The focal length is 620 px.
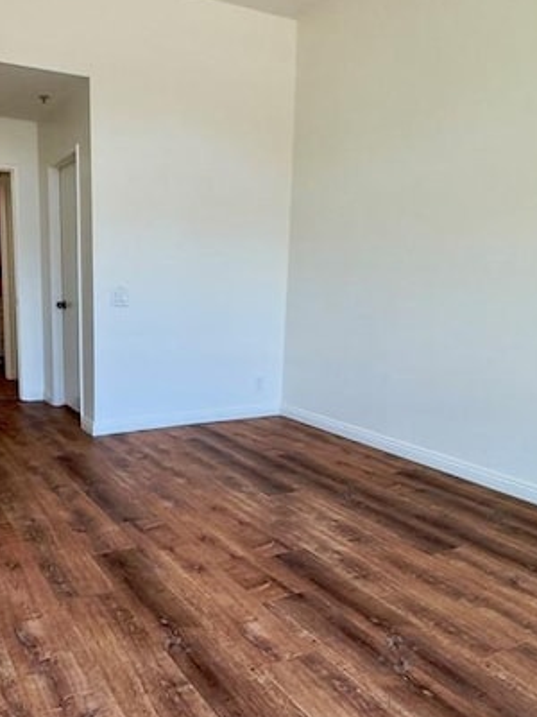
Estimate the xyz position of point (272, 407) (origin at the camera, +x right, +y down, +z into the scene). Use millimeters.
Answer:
(7, 445, 5312)

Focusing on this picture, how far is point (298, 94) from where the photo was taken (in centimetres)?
498

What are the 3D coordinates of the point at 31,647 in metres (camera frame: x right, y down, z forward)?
(-0.78, 0.95, 1.88)

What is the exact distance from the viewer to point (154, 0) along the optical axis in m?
4.29

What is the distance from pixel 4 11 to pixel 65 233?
164cm

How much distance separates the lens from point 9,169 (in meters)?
5.22

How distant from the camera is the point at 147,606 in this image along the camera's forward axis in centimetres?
218

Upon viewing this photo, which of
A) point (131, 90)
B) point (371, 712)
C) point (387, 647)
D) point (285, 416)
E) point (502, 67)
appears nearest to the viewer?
point (371, 712)

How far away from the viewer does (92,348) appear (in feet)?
14.3

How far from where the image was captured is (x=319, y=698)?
5.81ft

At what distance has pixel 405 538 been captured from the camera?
115 inches

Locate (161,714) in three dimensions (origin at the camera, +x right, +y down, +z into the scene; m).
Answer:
(-0.30, 1.00, 1.64)

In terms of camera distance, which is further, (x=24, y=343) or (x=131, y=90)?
(x=24, y=343)

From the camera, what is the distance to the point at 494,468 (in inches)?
145

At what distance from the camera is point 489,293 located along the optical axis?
3675mm

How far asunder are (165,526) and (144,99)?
2.96 m

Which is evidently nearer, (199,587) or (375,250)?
(199,587)

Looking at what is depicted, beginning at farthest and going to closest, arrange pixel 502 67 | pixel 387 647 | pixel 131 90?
pixel 131 90
pixel 502 67
pixel 387 647

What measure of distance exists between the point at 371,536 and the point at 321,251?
8.24 feet

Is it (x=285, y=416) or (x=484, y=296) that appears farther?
(x=285, y=416)

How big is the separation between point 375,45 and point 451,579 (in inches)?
135

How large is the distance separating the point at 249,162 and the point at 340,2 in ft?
3.93

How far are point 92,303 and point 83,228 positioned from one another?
1.81 feet
